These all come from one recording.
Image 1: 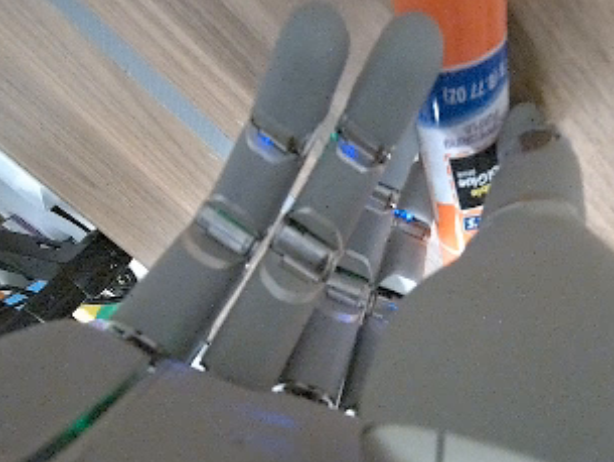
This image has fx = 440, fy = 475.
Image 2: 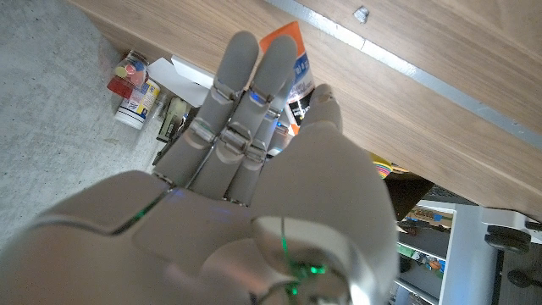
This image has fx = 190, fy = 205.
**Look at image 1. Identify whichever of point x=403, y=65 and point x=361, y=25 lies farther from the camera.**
Point x=361, y=25.

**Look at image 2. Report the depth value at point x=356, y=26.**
The camera is 23 centimetres from point x=356, y=26.

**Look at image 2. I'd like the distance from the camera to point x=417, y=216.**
154 centimetres or so.

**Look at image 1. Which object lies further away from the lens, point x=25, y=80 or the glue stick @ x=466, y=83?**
It would be point x=25, y=80.

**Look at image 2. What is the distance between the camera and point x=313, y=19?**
24 centimetres or so.

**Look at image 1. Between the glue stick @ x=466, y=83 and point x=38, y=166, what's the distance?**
Close to 41 centimetres.

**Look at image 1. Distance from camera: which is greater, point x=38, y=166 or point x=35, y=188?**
I think point x=35, y=188.

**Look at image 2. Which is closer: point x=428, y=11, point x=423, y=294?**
It looks like point x=428, y=11 is nearer.

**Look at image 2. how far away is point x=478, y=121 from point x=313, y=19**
Approximately 29 centimetres.

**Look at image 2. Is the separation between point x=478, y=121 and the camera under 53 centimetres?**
yep

